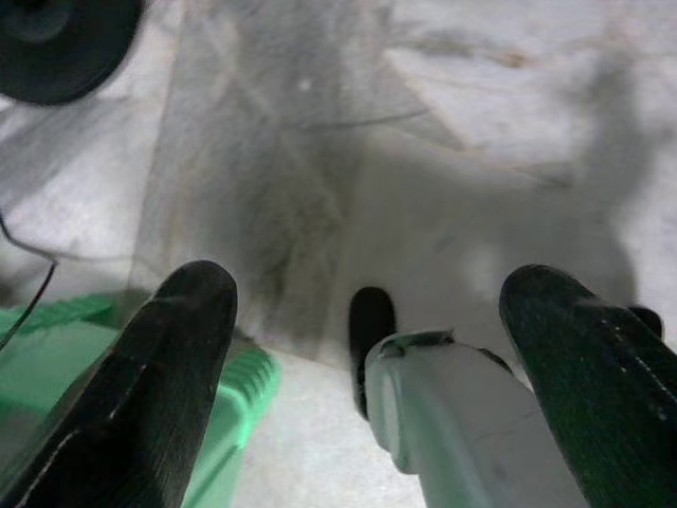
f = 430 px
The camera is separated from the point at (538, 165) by 648 millimetres.
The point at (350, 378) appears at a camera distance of 652 millimetres.
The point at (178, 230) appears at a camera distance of 672 millimetres.
